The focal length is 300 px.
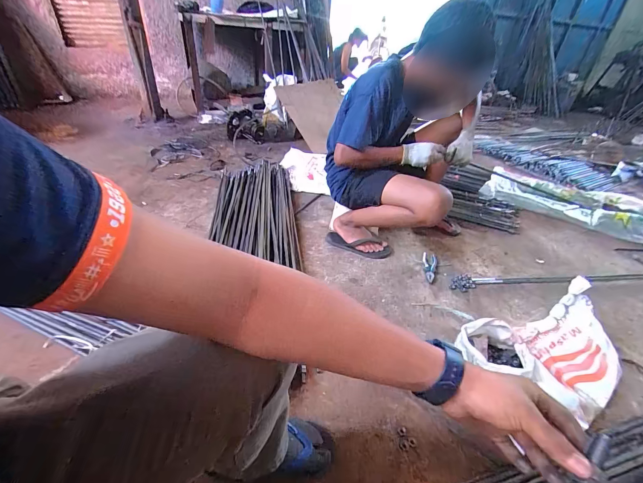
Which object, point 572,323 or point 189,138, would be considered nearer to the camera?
point 572,323

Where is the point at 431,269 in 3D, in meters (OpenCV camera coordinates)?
(0.421, 0.105, 1.156)

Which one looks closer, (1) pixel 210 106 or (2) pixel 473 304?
(2) pixel 473 304

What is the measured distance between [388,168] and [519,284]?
670 millimetres

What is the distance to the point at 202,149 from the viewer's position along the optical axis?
196.9cm

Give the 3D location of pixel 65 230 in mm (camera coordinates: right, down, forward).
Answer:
(-147, -6, 173)

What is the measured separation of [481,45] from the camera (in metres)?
1.109

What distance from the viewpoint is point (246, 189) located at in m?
1.553

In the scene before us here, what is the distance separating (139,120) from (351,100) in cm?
196.0

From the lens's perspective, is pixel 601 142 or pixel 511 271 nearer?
pixel 511 271

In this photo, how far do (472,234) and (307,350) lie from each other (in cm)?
135.5

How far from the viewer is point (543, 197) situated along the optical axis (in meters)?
1.649

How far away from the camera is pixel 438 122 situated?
117.8 centimetres

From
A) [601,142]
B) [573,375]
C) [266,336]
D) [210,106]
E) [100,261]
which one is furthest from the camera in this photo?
[210,106]

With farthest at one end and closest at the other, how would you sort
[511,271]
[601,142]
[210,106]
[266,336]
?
1. [210,106]
2. [601,142]
3. [511,271]
4. [266,336]

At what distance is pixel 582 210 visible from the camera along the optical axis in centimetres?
160.1

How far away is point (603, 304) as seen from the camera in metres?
1.094

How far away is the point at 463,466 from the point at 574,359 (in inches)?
16.37

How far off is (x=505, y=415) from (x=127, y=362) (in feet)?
1.168

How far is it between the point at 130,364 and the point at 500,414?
1.141 ft

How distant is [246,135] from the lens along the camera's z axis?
86.88 inches

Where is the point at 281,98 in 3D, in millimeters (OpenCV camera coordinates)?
(-275, -973, 2060)

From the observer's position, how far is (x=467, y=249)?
1311mm
